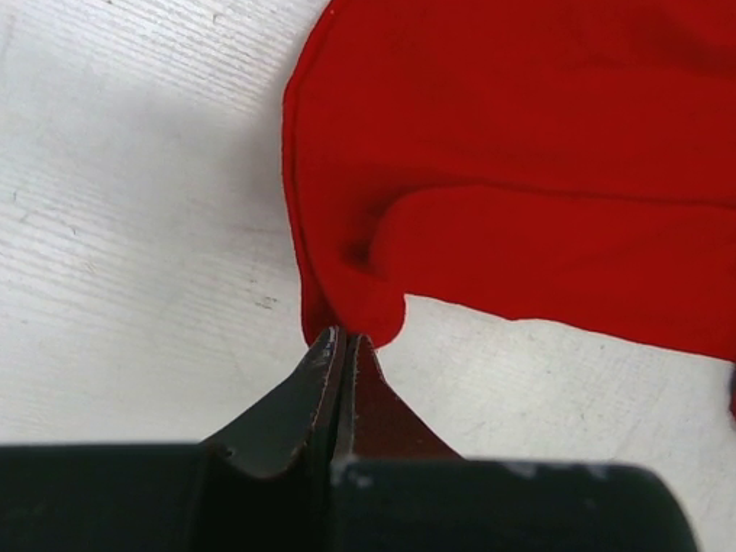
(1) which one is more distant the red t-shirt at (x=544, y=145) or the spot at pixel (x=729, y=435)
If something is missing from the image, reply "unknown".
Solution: The spot at pixel (x=729, y=435).
